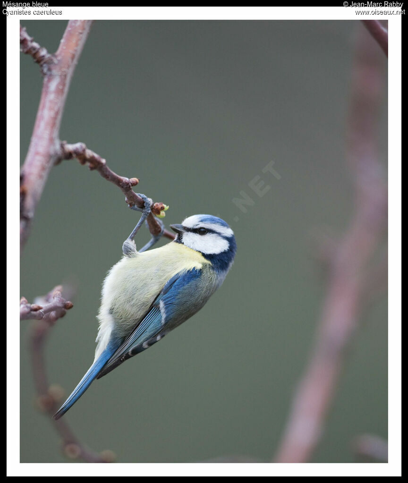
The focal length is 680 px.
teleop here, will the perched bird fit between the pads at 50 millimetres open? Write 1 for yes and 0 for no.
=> 1
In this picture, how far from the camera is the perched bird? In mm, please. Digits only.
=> 297
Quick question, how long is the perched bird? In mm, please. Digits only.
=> 112
